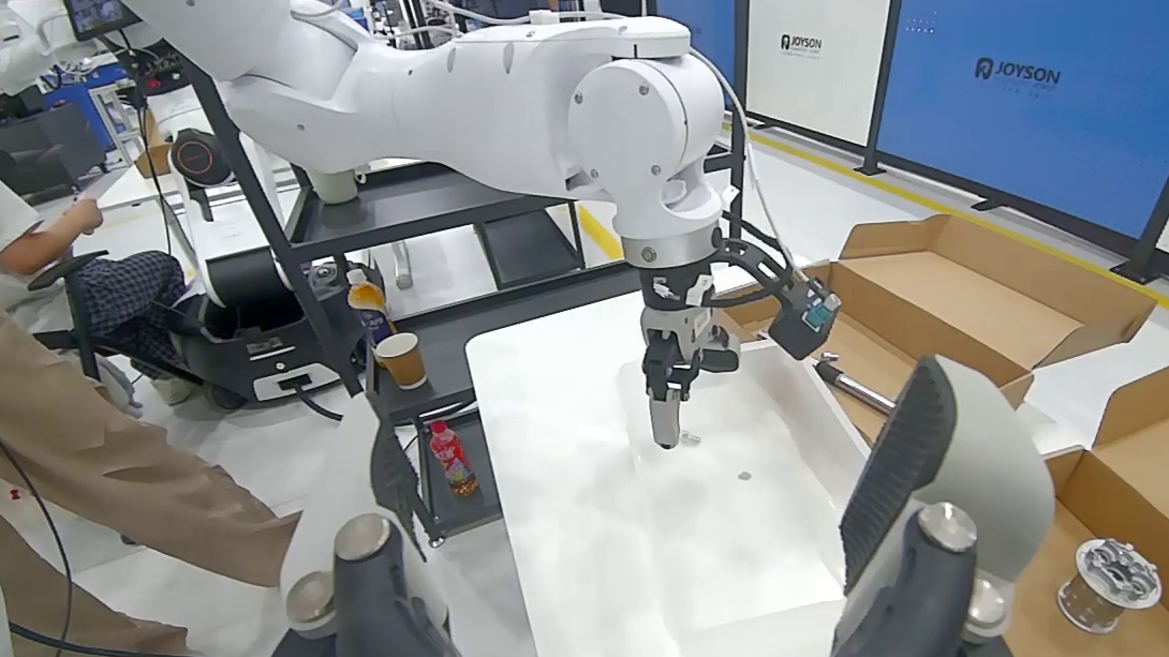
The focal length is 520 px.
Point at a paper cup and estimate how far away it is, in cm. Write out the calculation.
Position in the image: (400, 353)
Endpoints: (393, 334), (406, 389)
Size in the image = sqrt((406 - 393)^2 + (389 - 334)^2) = 57 px
Real size: about 11.9 cm
Depth = focal length * real size / size in the image = 520 * 11.9 / 57 = 108.6 cm
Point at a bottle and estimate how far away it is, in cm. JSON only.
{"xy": [447, 447], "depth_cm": 117.3}
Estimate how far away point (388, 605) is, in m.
0.069
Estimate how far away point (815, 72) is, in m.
3.139
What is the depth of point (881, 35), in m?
2.628
